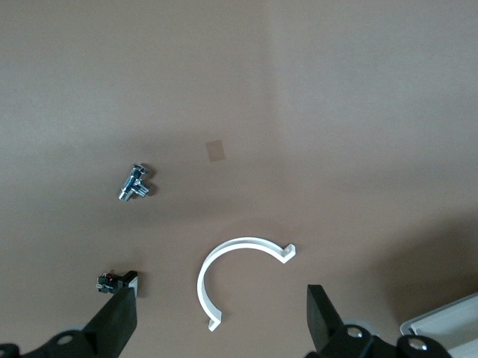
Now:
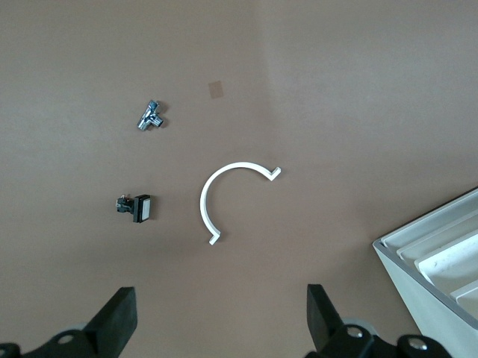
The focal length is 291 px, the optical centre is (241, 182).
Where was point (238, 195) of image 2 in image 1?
[243, 274]
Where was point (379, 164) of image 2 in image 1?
[414, 240]
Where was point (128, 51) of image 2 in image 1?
[102, 101]
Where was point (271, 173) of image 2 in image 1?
[283, 252]
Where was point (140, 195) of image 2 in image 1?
[125, 272]
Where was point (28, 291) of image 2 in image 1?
out of view
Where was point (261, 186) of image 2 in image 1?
[270, 263]
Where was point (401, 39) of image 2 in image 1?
[456, 89]
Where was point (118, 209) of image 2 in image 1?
[99, 290]
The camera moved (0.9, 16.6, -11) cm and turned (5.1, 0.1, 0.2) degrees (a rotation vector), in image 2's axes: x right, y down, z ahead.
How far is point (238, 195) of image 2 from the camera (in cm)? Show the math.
In image 1: (243, 274)
Lens distortion: small
With the camera's turn undone = (243, 274) rotated by (-5.1, -0.1, -0.2) degrees = (243, 303)
Disparity in y = 303 - 195 = 108 px
Pixels from centre = 303 - 182 = 121 px
Depth = (focal length × move down - pixels from centre × move ahead) / disparity = (291 × 16.6 - 121 × (-11)) / 108 = (4830.6 - (-1331)) / 108 = 6161.6 / 108 = 57.1 cm
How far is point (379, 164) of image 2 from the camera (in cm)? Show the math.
In image 1: (414, 240)
Lens distortion: small
With the camera's turn undone = (414, 240) rotated by (-5.1, -0.1, -0.2) degrees = (417, 267)
Disparity in y = 267 - 164 = 103 px
Pixels from centre = 267 - 182 = 85 px
Depth = (focal length × move down - pixels from centre × move ahead) / disparity = (291 × 16.6 - 85 × (-11)) / 103 = (4830.6 - (-935)) / 103 = 5765.6 / 103 = 56.0 cm
